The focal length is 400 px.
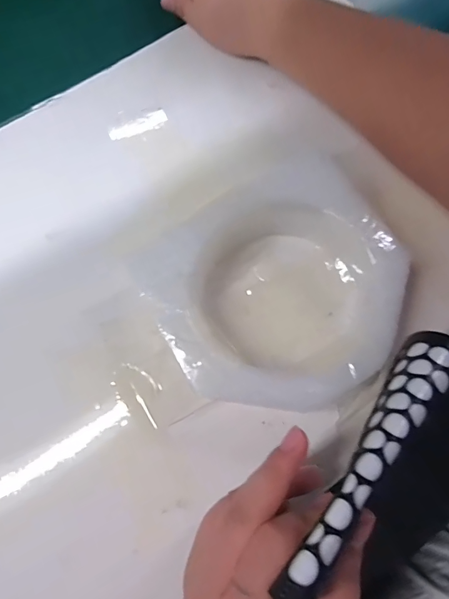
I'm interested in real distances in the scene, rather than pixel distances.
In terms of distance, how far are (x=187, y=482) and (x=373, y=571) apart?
12.9 cm

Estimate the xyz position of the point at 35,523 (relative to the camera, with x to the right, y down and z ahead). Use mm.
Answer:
(-112, 133, 238)

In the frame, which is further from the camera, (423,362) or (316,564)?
(423,362)

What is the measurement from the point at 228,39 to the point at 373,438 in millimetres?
309

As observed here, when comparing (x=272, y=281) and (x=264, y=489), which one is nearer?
(x=264, y=489)

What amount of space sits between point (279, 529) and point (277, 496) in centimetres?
1.2

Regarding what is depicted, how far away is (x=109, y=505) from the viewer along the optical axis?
23.8 centimetres

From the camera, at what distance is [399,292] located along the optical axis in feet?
0.742

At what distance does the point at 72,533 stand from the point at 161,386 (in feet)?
0.322

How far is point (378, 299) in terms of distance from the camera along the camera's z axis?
0.758 ft

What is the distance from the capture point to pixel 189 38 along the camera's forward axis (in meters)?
0.328

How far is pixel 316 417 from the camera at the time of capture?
0.245 m

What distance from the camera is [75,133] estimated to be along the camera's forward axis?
12.10 inches

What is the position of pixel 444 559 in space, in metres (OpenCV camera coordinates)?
(0.124, 0.146, 0.226)

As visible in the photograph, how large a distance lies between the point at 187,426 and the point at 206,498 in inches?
1.61

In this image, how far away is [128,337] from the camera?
26.6cm

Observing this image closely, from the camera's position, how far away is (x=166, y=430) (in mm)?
242

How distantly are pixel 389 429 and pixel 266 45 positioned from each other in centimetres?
27.9

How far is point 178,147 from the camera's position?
311 mm

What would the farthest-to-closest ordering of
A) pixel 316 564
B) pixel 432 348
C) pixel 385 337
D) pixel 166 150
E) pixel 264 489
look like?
pixel 166 150, pixel 385 337, pixel 432 348, pixel 264 489, pixel 316 564

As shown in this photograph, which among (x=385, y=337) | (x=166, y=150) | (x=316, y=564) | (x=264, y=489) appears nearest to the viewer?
(x=316, y=564)

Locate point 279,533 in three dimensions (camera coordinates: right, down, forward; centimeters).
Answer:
(2.2, 9.2, 15.8)

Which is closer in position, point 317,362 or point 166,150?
point 317,362
